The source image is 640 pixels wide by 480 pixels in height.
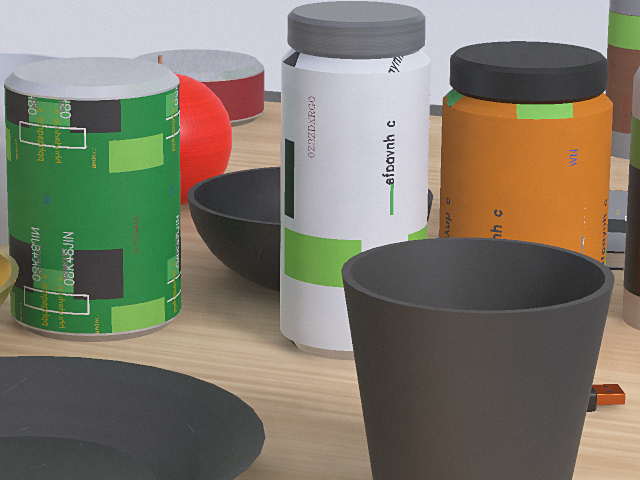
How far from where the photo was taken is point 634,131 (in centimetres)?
95.1

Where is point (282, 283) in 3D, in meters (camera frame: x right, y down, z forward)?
(-0.016, 0.018, 0.928)

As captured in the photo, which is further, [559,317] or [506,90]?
[506,90]

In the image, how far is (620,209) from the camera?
112.9 centimetres

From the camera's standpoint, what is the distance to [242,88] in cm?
134.5

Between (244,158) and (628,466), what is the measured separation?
19.96 inches

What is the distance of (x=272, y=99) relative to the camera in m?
5.81

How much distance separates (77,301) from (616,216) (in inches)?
12.31

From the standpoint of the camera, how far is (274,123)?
136.2cm

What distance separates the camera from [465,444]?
71.4 cm

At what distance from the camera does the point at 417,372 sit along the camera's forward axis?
709mm

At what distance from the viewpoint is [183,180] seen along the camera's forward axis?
3.718 feet

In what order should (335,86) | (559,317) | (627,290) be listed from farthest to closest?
(627,290) → (335,86) → (559,317)

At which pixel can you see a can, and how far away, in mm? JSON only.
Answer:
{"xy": [94, 197], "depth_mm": 920}

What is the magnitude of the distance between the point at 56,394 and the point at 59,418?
12 mm

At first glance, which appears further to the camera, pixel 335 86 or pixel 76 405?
pixel 335 86

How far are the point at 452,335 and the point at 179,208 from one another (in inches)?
11.03

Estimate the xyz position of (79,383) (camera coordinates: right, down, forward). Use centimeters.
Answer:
(-9.1, 5.4, 83.7)
